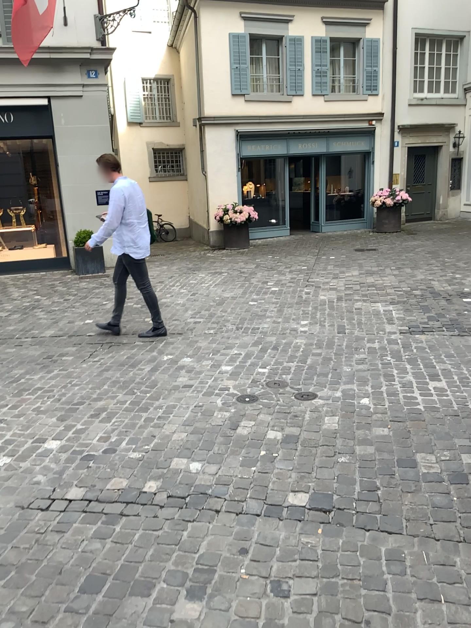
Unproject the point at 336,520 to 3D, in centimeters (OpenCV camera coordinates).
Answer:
(48, 100, 245)

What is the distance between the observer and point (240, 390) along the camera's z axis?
393 centimetres

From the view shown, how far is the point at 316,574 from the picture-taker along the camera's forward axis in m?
2.12

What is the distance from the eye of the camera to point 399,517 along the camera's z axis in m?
2.44

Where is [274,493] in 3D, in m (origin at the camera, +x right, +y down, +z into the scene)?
(0.21, 0.95, 2.68)

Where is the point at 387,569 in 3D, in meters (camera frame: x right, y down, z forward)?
(0.62, 1.06, 2.13)

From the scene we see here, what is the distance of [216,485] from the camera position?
2768mm

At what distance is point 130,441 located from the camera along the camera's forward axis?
10.7 ft

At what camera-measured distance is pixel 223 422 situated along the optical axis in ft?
11.3

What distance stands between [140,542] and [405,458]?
4.89ft

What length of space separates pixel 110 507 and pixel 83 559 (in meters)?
0.38

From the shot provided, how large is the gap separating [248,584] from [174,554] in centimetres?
37

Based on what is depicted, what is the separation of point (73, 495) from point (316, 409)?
1.63 metres

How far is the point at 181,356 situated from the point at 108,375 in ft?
2.33

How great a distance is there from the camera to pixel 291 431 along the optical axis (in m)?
3.26

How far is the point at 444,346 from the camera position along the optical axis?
15.2 ft

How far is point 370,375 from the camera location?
4.06 meters
